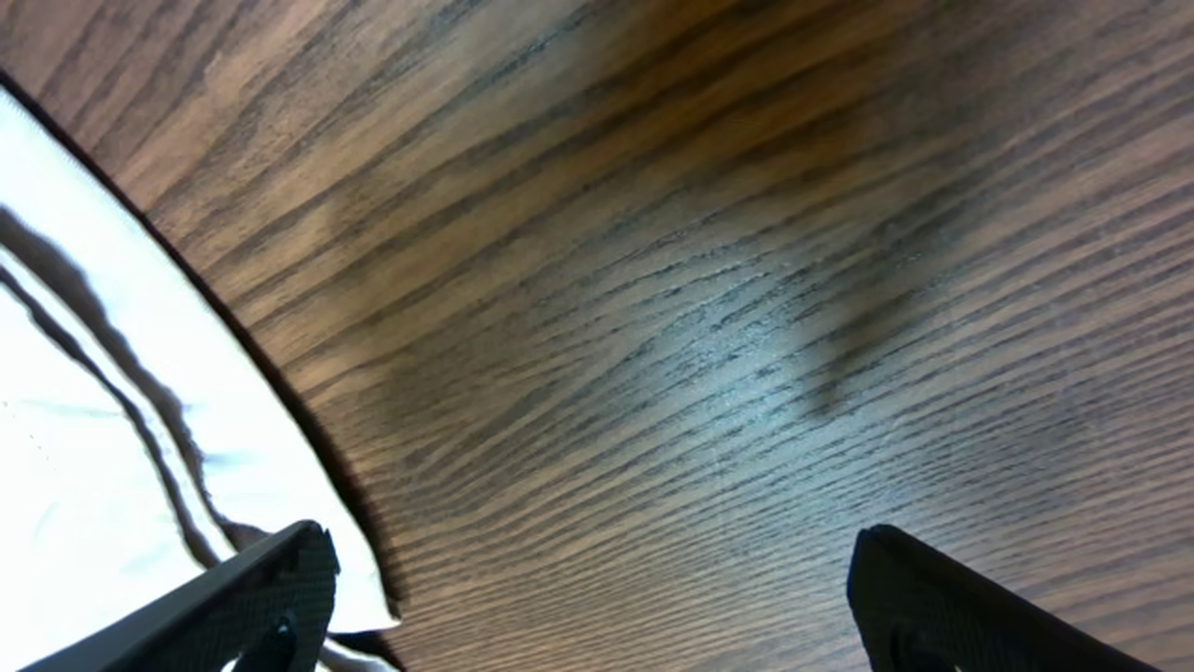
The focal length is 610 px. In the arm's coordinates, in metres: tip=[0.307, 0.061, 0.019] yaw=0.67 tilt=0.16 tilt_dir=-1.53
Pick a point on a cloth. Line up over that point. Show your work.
Cloth: at (159, 458)
Where the gripper would land: (605, 433)
Gap right in the image ≈ -0.105 m
Gap up in the image ≈ -0.019 m
Image right, in the arm's axes = (cos(yaw), sin(yaw)) = (cos(0.67), sin(0.67)) = (0.784, 0.621)
Image up, in the arm's axes = (-sin(yaw), cos(yaw)) = (-0.621, 0.784)
Move = gap right × image right + gap up × image up = -0.105 × (0.784, 0.621) + (-0.019) × (-0.621, 0.784) = (-0.071, -0.080) m
Goal = tip + move = (0.307, 0.061) + (-0.071, -0.080) = (0.236, -0.019) m
Length of the move = √((-0.071)² + (-0.080)²) = 0.107 m
Lined up before moving (within 0.02 m)? 0.107 ≥ 0.02, so no
